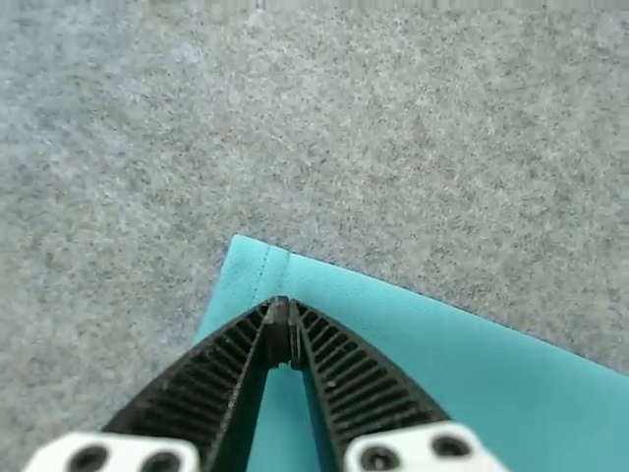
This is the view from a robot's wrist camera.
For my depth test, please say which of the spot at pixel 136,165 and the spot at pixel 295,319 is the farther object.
the spot at pixel 136,165
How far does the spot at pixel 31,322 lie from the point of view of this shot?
13.8 centimeters
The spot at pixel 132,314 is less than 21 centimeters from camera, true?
yes
